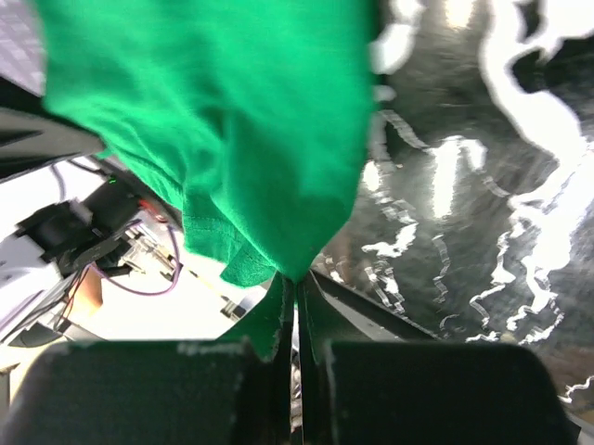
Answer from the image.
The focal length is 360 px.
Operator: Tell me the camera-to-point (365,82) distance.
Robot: ~4.1 in
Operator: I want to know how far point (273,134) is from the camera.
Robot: ~5.7 in
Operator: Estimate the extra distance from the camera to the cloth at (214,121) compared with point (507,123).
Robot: ~2.8 in
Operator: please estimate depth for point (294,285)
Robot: ~5.1 in
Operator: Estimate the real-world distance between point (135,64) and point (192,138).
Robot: ~1.7 in
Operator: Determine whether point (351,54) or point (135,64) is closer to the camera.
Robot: Point (351,54)
